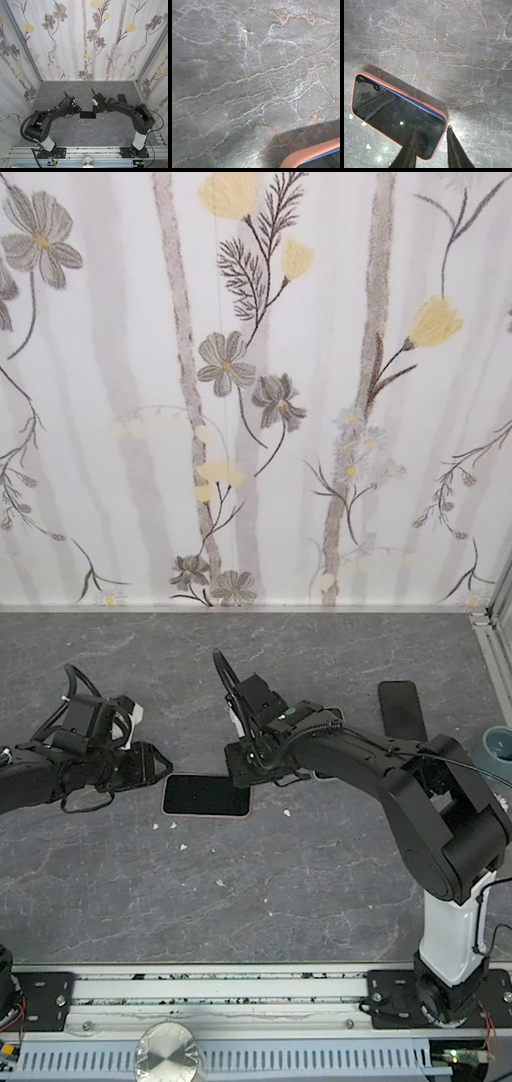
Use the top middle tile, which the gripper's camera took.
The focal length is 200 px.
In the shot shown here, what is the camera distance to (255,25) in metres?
0.121

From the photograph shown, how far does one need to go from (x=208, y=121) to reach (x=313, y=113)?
7.2 cm

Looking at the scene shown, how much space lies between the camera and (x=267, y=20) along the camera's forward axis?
0.407ft

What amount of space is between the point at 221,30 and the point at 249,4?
23 millimetres

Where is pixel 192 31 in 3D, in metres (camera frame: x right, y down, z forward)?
(-0.031, -0.026, 0.110)

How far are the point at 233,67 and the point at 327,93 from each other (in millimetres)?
74

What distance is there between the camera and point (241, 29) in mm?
119

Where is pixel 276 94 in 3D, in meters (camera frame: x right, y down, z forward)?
(0.015, 0.006, 0.129)

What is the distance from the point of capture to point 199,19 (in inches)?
4.35

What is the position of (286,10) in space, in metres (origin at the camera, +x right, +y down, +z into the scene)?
(0.021, -0.046, 0.129)

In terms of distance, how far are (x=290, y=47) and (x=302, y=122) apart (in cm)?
4.9

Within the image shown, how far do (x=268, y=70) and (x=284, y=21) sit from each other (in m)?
0.032

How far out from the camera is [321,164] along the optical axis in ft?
0.412

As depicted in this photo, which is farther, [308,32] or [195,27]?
[308,32]

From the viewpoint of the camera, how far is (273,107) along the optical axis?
128 mm

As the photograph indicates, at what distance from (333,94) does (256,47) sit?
0.070 metres

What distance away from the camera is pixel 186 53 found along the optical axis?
0.109 metres

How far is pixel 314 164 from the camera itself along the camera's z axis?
0.123m

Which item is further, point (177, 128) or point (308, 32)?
point (308, 32)

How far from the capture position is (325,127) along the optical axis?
145mm
